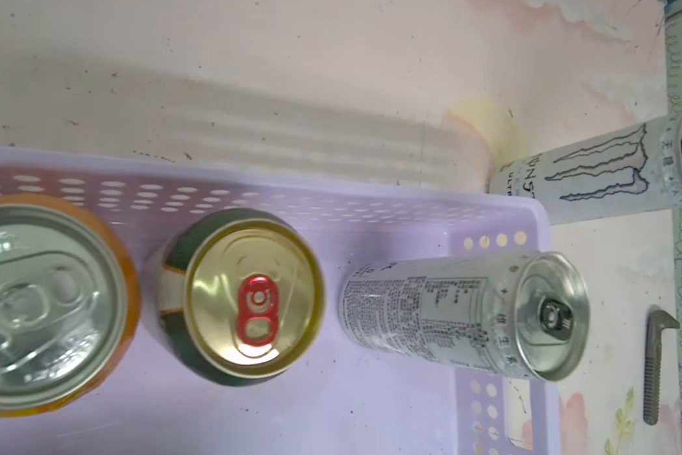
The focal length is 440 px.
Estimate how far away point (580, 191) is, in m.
0.321
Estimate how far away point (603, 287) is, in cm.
48.1
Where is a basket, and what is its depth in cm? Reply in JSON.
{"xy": [372, 436], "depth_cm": 31.9}
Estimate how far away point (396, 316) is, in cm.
25.0
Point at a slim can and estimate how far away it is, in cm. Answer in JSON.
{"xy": [489, 314], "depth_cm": 19.3}
